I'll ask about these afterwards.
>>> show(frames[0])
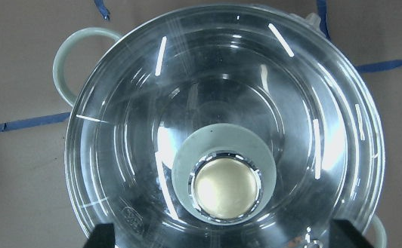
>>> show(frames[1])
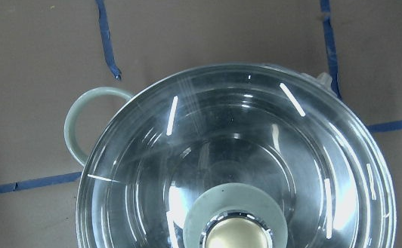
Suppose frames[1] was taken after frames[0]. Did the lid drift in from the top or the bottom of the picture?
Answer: The top
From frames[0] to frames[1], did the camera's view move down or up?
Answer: Up
